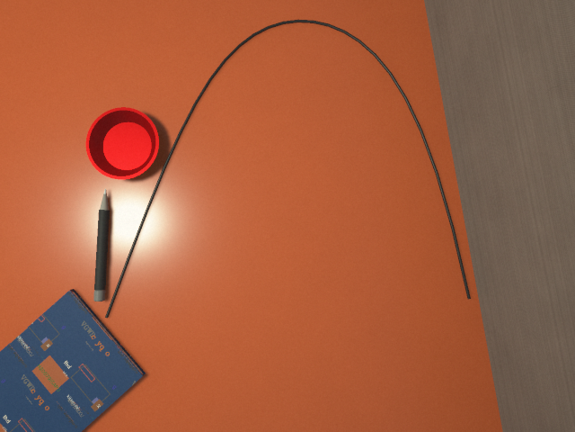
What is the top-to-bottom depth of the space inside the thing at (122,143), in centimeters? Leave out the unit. 1.4
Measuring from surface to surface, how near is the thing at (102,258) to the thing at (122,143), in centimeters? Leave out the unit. 1.9
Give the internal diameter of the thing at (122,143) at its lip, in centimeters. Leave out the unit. 8.1
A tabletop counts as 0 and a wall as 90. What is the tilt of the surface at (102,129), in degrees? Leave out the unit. 50
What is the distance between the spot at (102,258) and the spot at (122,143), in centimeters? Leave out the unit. 14.3
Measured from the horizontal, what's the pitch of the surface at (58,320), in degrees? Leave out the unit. 0
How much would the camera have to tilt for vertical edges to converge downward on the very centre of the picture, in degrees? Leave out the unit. 4
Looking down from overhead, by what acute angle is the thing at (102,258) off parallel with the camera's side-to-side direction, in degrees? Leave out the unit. 89
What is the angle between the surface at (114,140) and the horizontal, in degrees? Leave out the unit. 0
